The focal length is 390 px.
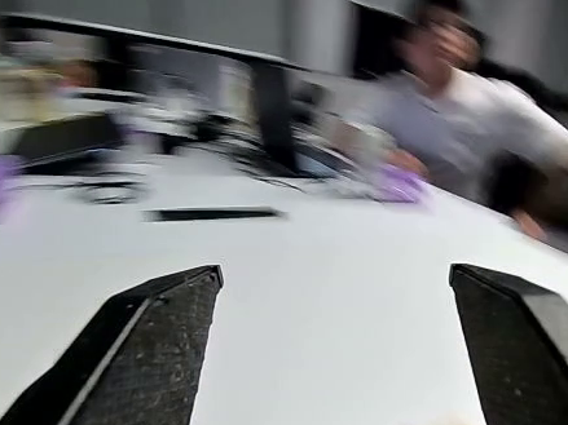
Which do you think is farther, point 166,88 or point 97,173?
point 166,88

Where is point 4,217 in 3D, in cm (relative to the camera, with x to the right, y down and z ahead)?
(-35.2, 0.9, 54.0)

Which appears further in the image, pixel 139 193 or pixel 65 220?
pixel 139 193

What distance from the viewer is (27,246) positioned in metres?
0.477

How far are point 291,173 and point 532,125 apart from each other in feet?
2.504

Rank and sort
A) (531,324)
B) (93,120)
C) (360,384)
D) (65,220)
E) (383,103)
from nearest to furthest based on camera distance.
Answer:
1. (531,324)
2. (360,384)
3. (65,220)
4. (93,120)
5. (383,103)

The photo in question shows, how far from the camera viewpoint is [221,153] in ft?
3.485

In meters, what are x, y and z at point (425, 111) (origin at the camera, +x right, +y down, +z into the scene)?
(0.447, -0.318, 1.238)

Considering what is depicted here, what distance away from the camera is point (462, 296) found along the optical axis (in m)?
0.088

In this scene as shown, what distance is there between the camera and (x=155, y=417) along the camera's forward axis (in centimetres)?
6.9

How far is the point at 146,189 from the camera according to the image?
721 mm

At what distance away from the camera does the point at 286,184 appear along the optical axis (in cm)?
87.6

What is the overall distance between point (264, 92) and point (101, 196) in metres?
0.488

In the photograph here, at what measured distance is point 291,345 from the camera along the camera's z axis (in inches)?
14.19

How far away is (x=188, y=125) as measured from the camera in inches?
44.66

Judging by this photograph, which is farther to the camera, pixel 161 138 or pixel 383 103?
pixel 383 103

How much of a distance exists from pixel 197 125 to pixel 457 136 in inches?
30.70

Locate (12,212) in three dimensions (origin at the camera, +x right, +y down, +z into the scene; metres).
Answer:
(-0.352, 0.003, 0.556)

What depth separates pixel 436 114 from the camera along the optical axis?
1218 mm

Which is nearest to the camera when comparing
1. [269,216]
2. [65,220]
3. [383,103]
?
[65,220]

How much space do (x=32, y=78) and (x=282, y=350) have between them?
948 millimetres

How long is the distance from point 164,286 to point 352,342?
1.084 ft

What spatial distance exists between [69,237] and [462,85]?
1132 mm
